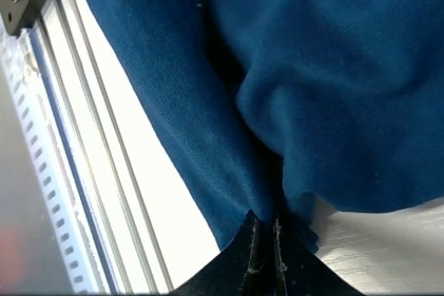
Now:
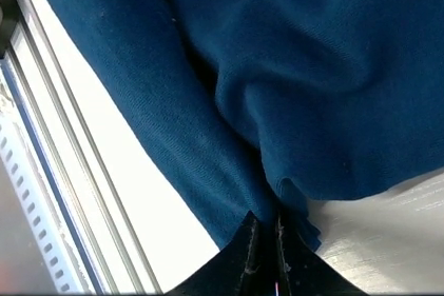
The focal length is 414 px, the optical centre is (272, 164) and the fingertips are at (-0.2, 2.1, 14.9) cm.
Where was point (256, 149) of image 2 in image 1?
[278, 154]
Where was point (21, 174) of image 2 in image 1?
[40, 146]
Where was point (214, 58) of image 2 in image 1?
[245, 54]
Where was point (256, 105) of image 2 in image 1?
[286, 110]
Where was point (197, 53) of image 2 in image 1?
[227, 47]
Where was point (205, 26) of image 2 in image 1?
[240, 17]
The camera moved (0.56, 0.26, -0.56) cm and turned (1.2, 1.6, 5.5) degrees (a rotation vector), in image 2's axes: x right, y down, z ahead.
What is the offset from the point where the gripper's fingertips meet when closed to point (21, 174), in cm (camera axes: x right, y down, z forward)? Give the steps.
Match in image 1: (40, 146)
Lens distortion: small
Corrected for the turn = (40, 146) rotated by (-1.2, -1.6, -5.5) degrees = (24, 178)
Parallax in y = 178 - 174 = 4 px, too small to triangulate
Depth ≈ 30.8 cm
Right of the camera ≈ -18.9 cm
Down from the camera ≈ 0.8 cm
From the fingertips = (right, down, depth) - fingertips = (-18.9, 0.8, 30.8) - (-0.2, 2.1, 14.9) = (-18.7, -1.3, 15.9) cm
Between the fingers? no
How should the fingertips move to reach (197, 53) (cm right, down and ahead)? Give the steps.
Match in image 1: (227, 47)
Lens distortion: small
Corrected for the turn = (227, 47) rotated by (-1.2, -1.6, -5.5) degrees = (205, 61)
Parallax in x = 205 - 197 = 8 px, too small to triangulate
Depth ≈ 14.4 cm
Right of the camera = (x - centre x) × depth / focal length = (197 - 272) × 14.4 / 414 = -2.6 cm
Down from the camera = (y - centre y) × depth / focal length = (53 - 164) × 14.4 / 414 = -3.9 cm
From the fingertips = (right, down, depth) - fingertips = (-2.6, -3.9, 14.4) - (-0.2, 2.1, 14.9) = (-2.4, -6.0, -0.5) cm
Between the fingers? no
